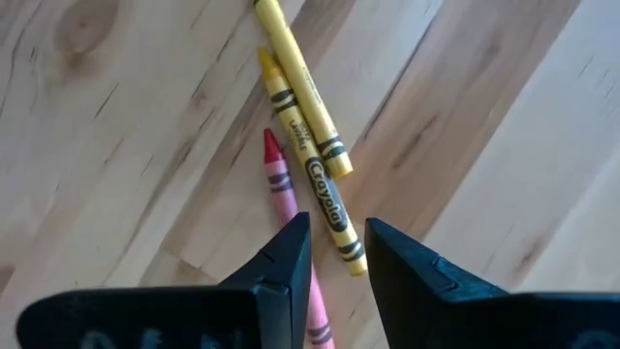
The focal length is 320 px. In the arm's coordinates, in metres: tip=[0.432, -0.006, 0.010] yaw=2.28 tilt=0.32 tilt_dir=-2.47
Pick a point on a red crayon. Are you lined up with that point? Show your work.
Red crayon: at (282, 184)
Where the gripper would land: (343, 223)
Error right in the picture ≈ -0.023 m
Error up in the picture ≈ 0.015 m
Picture right, in the arm's axes = (cos(yaw), sin(yaw)) = (cos(2.28), sin(2.28)) = (-0.651, 0.759)
Picture up, in the arm's axes = (-sin(yaw), cos(yaw)) = (-0.759, -0.651)
Move = error right × picture right + error up × picture up = -0.023 × (-0.651, 0.759) + 0.015 × (-0.759, -0.651) = (0.004, -0.027) m
New position = tip + move = (0.432, -0.006) + (0.004, -0.027) = (0.436, -0.033) m
Length of the move = √(0.004² + (-0.027)²) = 0.027 m
Lined up (within 0.02 m)? 0.027 ≥ 0.02, so no
